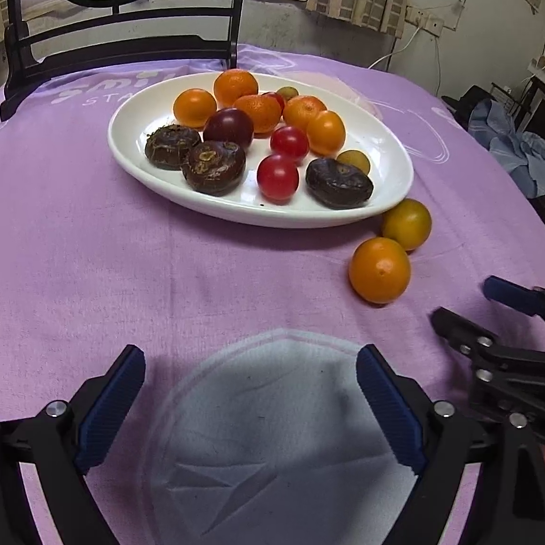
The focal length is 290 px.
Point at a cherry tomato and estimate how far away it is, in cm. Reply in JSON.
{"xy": [276, 173], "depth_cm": 17.5}
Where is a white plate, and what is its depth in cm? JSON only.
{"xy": [147, 110], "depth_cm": 23.2}
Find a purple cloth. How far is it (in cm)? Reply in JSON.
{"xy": [27, 257], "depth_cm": 15.0}
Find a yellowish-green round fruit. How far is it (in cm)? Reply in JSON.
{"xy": [353, 158], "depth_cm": 20.8}
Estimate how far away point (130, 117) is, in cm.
21.5
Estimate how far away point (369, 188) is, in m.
0.181
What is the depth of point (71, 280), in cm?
14.7
